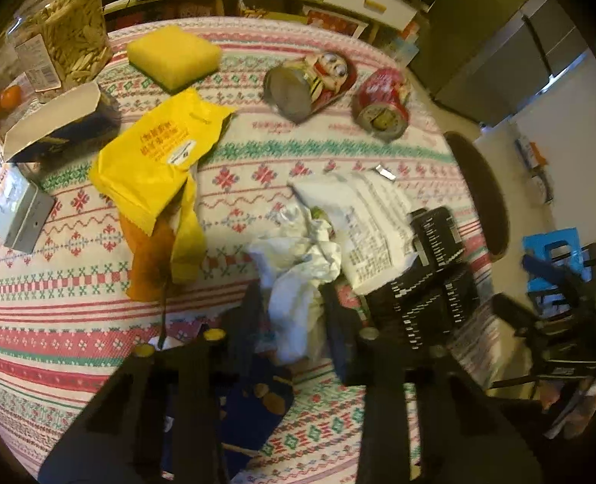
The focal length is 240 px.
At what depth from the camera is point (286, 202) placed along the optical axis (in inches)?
6.39

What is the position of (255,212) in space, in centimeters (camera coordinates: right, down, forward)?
(-2.8, -2.0, 15.4)

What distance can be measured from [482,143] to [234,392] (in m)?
1.732

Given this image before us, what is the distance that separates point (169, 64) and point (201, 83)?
0.130 feet

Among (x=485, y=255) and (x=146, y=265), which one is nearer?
(x=146, y=265)

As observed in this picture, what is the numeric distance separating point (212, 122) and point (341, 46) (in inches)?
10.39

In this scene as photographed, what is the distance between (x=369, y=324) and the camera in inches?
6.18

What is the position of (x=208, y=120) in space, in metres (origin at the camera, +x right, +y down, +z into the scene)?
(-0.065, -0.088, 0.145)

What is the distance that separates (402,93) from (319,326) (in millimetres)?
225

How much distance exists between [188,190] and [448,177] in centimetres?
28.8

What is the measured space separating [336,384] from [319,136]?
0.640 ft

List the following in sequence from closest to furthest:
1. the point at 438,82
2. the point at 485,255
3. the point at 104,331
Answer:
the point at 104,331, the point at 485,255, the point at 438,82

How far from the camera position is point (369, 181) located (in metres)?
0.156

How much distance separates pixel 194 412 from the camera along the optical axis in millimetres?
44

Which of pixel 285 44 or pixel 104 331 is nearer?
pixel 104 331

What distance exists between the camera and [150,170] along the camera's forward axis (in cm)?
11.8

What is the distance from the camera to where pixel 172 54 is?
130 mm

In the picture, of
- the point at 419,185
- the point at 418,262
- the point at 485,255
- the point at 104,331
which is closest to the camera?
the point at 104,331

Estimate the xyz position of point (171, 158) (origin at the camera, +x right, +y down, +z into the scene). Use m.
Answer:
(-0.082, -0.053, 0.130)

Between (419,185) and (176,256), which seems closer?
(176,256)

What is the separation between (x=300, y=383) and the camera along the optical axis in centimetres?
13.4

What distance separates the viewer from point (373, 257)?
130 millimetres

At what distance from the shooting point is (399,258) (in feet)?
0.434
